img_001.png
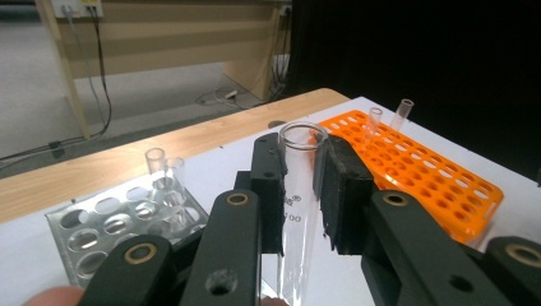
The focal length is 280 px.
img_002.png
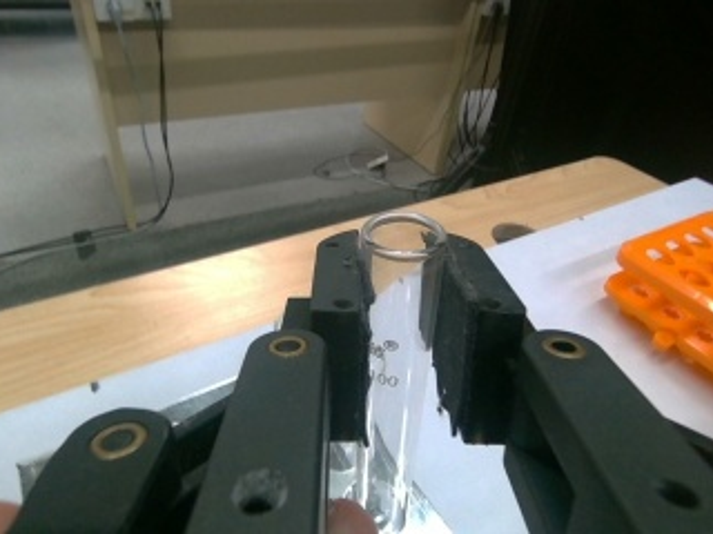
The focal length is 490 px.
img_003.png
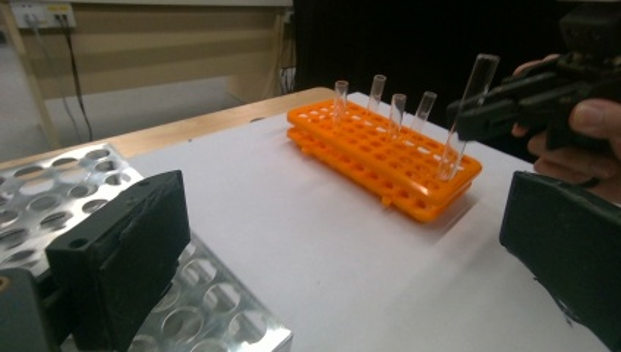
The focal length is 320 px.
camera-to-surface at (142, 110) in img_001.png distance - 176.2 centimetres
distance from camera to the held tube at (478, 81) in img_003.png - 23.2 centimetres
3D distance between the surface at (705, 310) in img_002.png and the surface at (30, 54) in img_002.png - 347.5 centimetres
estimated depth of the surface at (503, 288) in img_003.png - 29.8 centimetres
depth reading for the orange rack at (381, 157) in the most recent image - 38.5 centimetres
